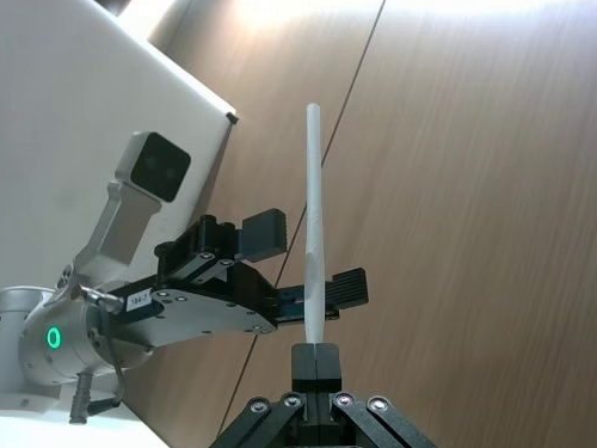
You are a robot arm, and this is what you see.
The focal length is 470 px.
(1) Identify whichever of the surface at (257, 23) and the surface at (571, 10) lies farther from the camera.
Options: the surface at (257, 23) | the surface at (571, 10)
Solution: the surface at (257, 23)
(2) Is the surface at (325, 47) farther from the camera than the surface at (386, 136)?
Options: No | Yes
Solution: Yes
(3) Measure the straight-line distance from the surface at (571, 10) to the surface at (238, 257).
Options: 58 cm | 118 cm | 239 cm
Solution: 58 cm
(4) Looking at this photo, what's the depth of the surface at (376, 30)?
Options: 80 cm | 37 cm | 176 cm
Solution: 80 cm
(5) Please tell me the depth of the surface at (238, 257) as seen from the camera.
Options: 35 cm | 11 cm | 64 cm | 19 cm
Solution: 19 cm
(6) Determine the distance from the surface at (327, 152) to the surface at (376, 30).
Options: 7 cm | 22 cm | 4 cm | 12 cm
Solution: 22 cm
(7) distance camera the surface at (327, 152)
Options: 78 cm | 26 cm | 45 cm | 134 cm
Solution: 78 cm
